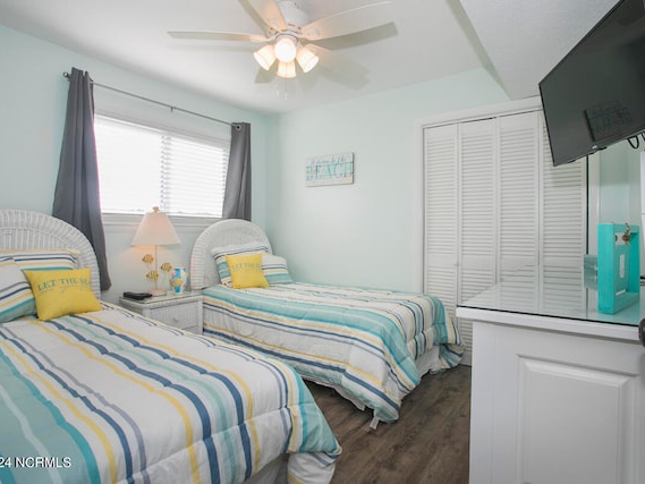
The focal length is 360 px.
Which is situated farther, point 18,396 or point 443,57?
point 443,57

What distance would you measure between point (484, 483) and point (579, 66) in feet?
5.41

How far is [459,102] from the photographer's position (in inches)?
125

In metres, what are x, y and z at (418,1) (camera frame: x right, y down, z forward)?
(0.60, -1.48, 2.18)

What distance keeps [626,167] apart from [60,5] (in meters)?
3.94

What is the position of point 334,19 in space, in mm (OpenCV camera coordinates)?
(67, -1164, 1865)

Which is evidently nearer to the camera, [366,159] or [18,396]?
[18,396]

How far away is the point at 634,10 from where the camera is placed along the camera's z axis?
41.2 inches

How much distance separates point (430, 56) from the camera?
9.36 feet

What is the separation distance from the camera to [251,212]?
4334 millimetres

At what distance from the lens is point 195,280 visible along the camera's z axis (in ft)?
11.8

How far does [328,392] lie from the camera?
8.69ft

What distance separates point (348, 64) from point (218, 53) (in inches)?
46.0

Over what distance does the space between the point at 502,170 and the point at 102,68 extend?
11.6ft

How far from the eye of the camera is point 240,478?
4.02 ft

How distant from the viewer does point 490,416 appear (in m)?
1.14

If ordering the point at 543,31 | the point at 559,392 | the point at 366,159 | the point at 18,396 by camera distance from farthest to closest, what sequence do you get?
the point at 366,159
the point at 543,31
the point at 18,396
the point at 559,392

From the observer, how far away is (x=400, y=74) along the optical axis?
125 inches

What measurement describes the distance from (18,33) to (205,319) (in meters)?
2.62

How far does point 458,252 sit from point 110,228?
10.2 ft

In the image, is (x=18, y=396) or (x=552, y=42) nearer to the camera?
(x=18, y=396)

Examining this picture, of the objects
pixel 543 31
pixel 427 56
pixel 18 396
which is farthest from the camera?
pixel 427 56

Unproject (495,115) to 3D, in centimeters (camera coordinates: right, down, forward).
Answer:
(148, -109, 300)
